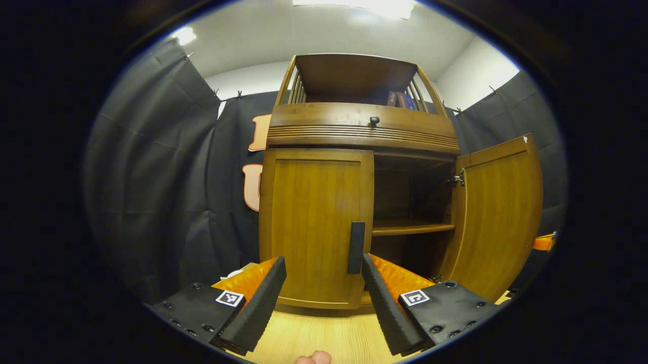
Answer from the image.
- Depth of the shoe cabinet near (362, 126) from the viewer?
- Roughly 395 mm.
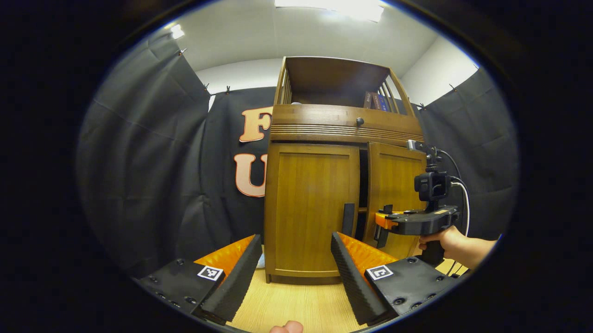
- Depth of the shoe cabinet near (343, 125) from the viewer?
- Roughly 442 mm.
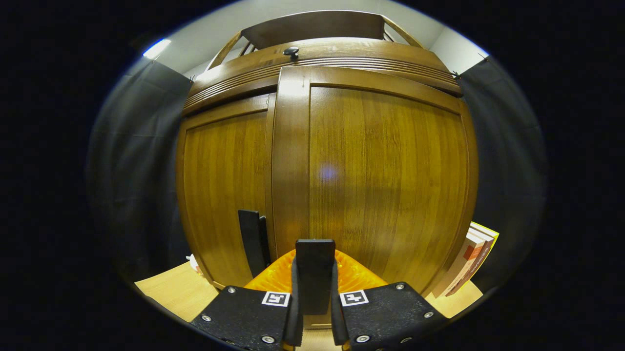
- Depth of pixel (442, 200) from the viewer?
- Roughly 153 mm.
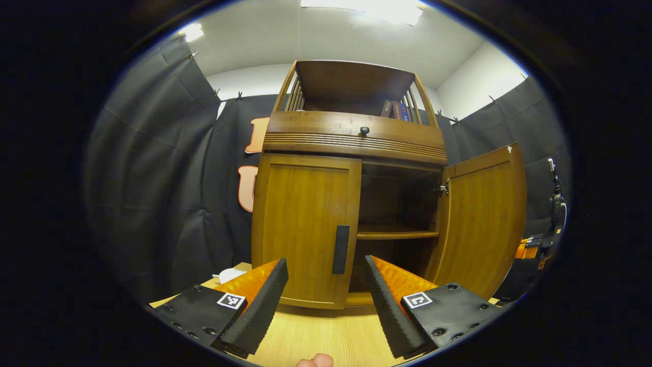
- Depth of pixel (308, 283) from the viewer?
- Roughly 389 mm.
